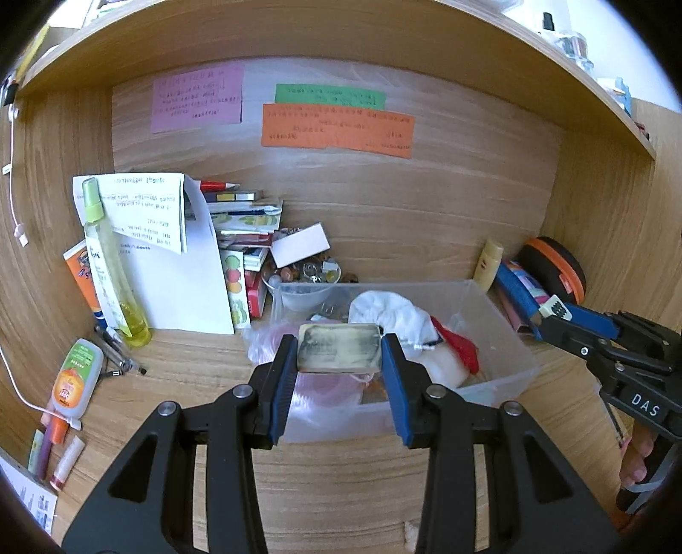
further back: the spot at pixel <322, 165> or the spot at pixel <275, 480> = spot at pixel <322, 165>
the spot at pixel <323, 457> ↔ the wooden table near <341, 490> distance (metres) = 0.037
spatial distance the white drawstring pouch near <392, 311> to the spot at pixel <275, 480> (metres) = 0.184
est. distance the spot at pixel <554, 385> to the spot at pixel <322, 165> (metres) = 0.462
